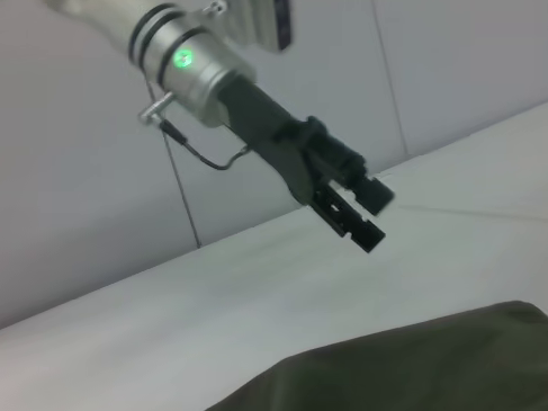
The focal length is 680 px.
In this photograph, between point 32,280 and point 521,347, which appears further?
point 32,280

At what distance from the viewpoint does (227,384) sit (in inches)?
20.07

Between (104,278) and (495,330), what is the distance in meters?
0.56

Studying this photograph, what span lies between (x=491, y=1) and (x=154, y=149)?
657mm

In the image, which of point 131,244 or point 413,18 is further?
point 413,18

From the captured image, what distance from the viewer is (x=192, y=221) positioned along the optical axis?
94.4 cm

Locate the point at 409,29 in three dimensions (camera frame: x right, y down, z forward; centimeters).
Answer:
(21.7, -28.2, 110.7)

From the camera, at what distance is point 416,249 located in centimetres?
69.2

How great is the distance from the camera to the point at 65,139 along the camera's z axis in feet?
2.80

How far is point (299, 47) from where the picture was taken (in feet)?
3.32

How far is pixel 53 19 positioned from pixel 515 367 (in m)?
0.67

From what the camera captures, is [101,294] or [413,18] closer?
[101,294]

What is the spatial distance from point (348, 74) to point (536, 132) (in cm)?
30.0

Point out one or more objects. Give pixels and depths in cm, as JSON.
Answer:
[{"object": "pale panelled wall", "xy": [30, 142], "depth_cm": 83.2}]

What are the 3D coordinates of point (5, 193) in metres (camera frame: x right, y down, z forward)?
(-0.324, -0.015, 0.819)

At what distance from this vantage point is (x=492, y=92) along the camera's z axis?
3.957 feet

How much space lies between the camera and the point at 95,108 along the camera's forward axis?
2.847 feet

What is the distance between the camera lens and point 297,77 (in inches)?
39.85
